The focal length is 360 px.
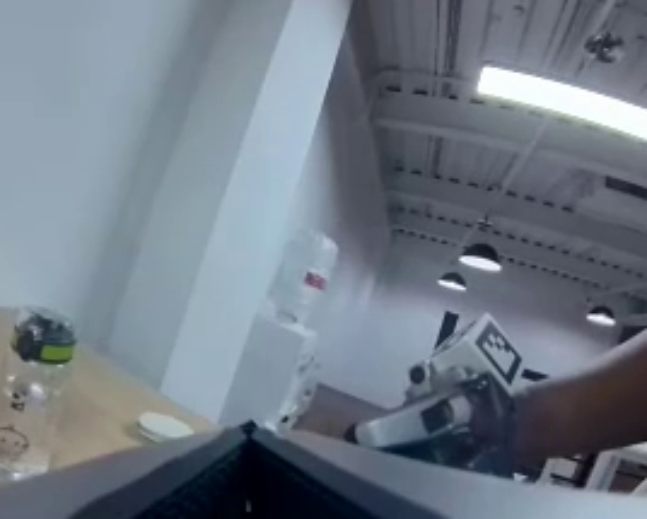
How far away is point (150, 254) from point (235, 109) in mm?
490

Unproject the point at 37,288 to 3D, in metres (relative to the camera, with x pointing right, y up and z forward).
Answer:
(-0.660, -0.070, 0.680)

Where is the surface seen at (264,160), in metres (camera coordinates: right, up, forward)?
(-0.177, 0.311, 1.107)

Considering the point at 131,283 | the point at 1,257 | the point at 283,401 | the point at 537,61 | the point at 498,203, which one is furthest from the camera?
the point at 498,203

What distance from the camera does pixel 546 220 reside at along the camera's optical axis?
4016 millimetres

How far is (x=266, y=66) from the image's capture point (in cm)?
97.4

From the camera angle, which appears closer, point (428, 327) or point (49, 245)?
point (49, 245)

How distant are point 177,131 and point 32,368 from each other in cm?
93.4

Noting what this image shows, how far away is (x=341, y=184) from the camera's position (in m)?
2.828

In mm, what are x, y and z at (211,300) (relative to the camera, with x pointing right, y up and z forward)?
(-329, -124, 1040)

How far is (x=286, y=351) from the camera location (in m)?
1.498

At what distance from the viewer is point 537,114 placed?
102.19 inches

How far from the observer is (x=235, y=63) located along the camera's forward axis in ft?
3.273

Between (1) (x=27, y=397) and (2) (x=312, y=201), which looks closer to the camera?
(1) (x=27, y=397)

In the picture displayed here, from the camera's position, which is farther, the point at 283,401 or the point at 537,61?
the point at 537,61

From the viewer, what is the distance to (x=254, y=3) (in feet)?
3.345

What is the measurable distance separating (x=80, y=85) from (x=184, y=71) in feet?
1.205

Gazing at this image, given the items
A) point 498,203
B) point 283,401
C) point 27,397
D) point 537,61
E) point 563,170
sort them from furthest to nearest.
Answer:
1. point 498,203
2. point 563,170
3. point 537,61
4. point 283,401
5. point 27,397

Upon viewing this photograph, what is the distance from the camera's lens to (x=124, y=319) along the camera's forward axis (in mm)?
961

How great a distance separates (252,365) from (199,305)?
63.7 cm

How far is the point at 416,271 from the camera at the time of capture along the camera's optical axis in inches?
182.51

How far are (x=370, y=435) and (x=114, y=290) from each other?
91.7 cm

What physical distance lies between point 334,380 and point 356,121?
3.201 meters
